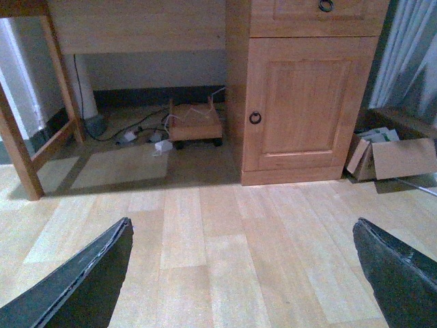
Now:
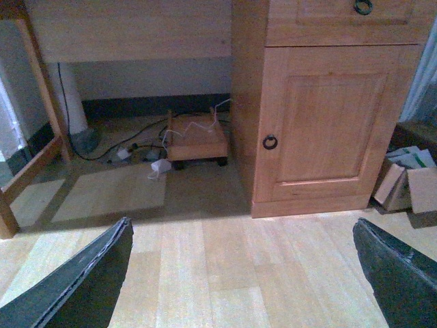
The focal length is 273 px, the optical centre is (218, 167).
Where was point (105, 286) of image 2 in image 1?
on the gripper
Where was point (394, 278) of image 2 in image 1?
on the gripper
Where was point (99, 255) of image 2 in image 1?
on the gripper
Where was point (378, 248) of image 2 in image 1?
on the gripper
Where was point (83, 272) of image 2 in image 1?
on the gripper
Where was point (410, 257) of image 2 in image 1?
on the gripper
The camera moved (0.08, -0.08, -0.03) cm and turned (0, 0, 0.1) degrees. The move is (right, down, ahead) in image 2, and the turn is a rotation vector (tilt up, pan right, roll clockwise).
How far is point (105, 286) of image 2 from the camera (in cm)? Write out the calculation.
Same point in image 1: it moves with the camera, so can't triangulate
Depth by eye ≈ 8.0 cm
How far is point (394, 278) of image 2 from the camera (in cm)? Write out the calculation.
Same point in image 1: it moves with the camera, so can't triangulate
Depth by eye ≈ 8.0 cm
